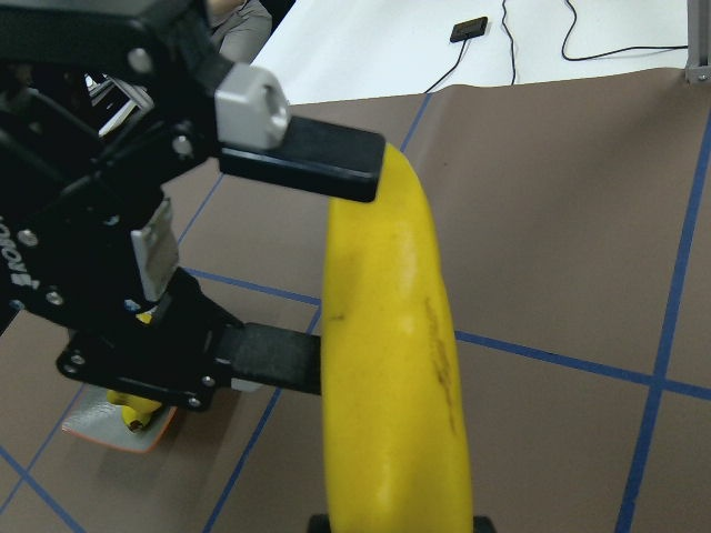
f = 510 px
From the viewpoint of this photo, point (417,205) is 0.16 metres away.
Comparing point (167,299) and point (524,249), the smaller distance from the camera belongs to point (167,299).
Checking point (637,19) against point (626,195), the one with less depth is point (626,195).
